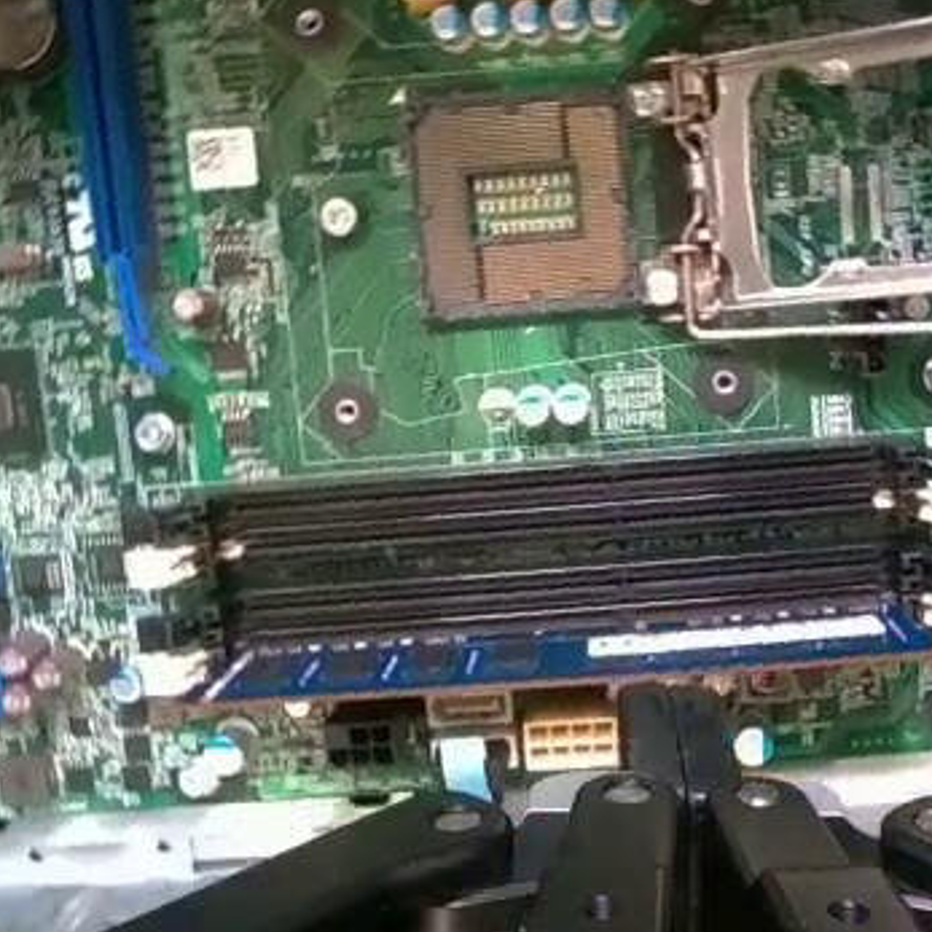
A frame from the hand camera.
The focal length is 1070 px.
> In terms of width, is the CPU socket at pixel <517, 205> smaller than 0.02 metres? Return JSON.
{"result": false}
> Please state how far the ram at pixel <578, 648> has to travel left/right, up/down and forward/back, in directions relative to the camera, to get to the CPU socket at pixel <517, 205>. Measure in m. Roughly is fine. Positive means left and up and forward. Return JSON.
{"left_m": 0.01, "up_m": 0.08, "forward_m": 0.01}
